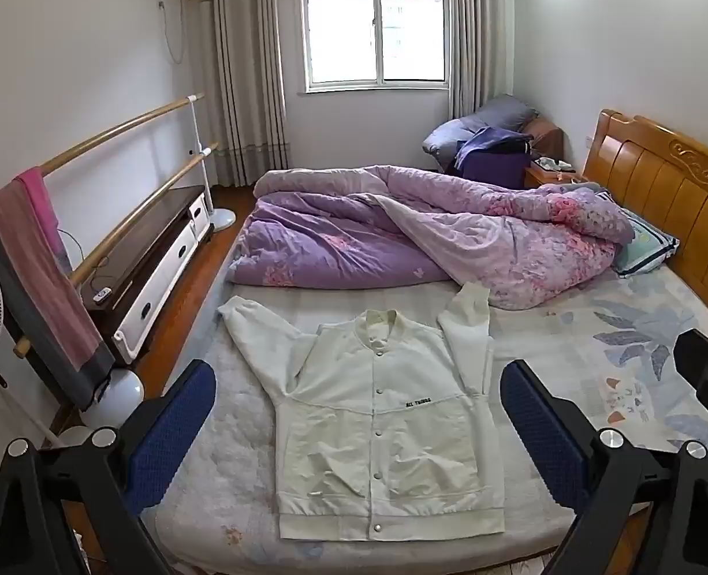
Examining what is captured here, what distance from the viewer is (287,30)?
2.564 metres

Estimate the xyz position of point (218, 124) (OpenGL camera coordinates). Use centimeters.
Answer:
(-131.5, 155.0, -296.0)

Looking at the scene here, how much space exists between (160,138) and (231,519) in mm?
2646

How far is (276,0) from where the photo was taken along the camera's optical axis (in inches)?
91.80

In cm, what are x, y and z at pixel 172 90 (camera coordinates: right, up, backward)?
(-153.1, 161.8, -233.0)

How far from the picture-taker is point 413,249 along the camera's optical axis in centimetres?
125.4

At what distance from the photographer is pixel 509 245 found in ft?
3.873

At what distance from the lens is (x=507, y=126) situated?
2.382 metres

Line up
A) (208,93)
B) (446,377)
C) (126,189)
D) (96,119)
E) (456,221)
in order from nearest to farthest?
(446,377)
(456,221)
(96,119)
(126,189)
(208,93)

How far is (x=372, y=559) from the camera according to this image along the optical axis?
530 mm

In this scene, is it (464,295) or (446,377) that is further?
(464,295)

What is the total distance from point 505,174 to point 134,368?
266.3 cm

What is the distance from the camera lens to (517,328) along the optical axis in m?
1.022

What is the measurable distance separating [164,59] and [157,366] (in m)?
2.341

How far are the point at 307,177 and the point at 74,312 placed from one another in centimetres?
120.6

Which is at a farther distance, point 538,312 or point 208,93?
point 208,93

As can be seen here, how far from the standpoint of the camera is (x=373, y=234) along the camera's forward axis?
52.50 inches

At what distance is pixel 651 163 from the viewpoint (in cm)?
122.6

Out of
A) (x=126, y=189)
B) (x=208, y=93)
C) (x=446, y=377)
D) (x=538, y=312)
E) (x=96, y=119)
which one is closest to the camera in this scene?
(x=446, y=377)

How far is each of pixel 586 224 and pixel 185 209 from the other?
2.293 m

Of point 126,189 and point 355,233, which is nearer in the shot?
point 355,233

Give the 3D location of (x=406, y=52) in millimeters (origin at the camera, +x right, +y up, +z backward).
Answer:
(505, 2255, -2837)

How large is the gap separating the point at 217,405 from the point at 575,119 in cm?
276.4
